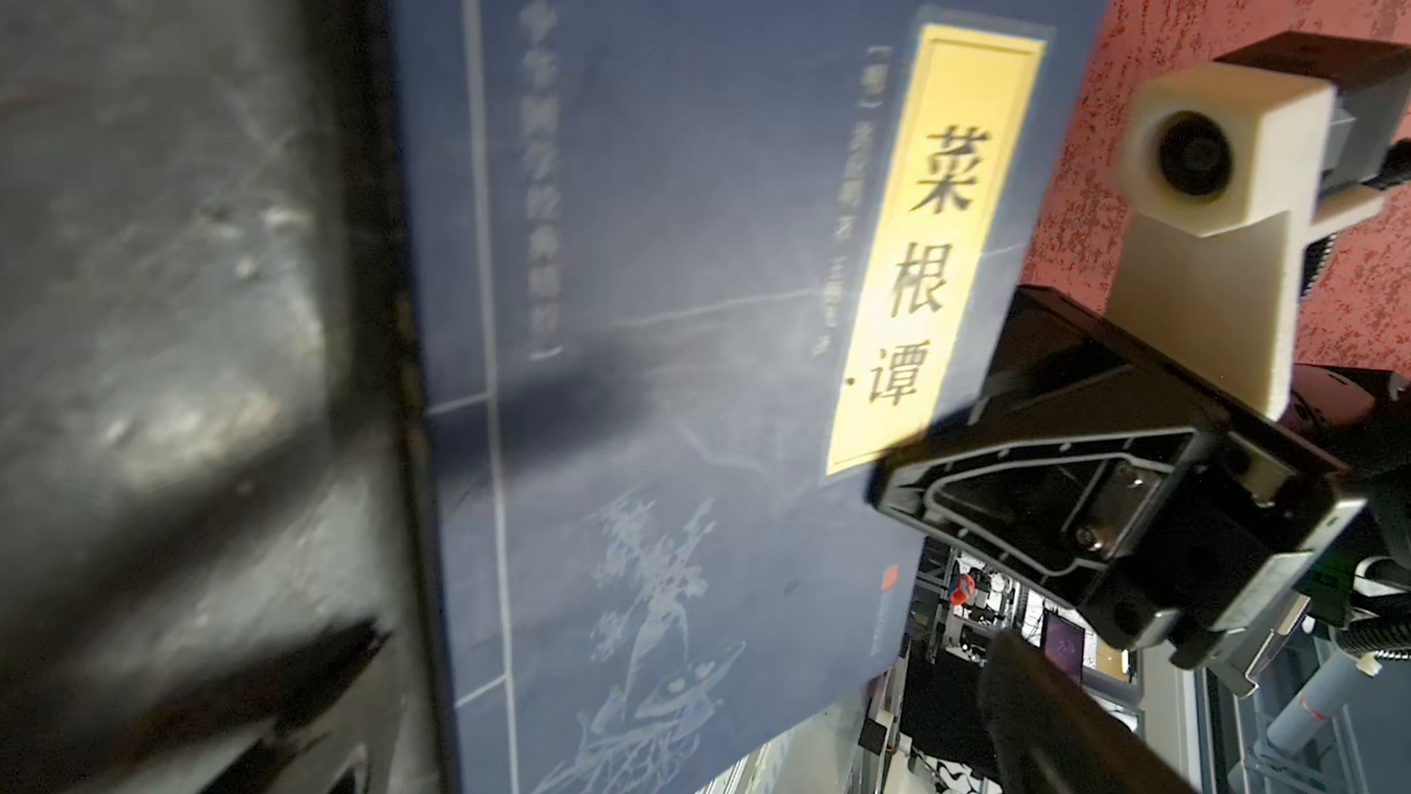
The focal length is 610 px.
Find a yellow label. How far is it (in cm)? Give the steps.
Position in the image: (972, 79)
Edges: (871, 458), (985, 31)
Apparent size = √((985 − 871)² + (458 − 31)²) = 442 px
True size ≈ 9.0 cm
Depth = focal length × true size / apparent size = 610 × 9.0 / 442 = 12.4 cm
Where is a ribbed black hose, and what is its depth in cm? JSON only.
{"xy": [1398, 639], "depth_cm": 21.6}
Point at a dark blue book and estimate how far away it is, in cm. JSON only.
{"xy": [737, 79], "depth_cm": 9.0}
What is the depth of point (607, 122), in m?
0.082
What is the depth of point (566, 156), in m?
0.081
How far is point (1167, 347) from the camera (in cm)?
18.0
